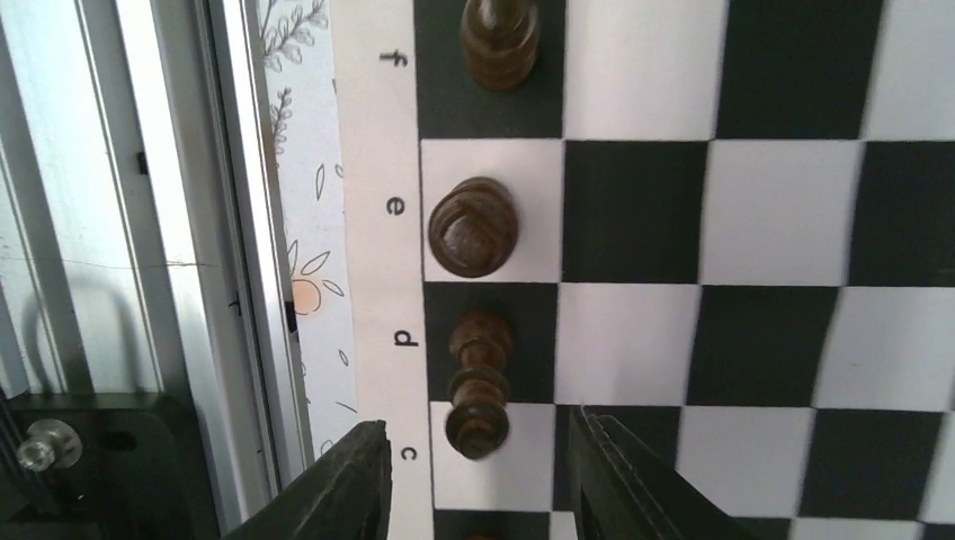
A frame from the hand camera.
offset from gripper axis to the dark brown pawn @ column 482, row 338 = left: 2 millimetres, then up: 4 millimetres
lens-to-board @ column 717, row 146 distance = 121 millimetres
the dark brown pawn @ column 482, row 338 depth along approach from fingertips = 33 millimetres
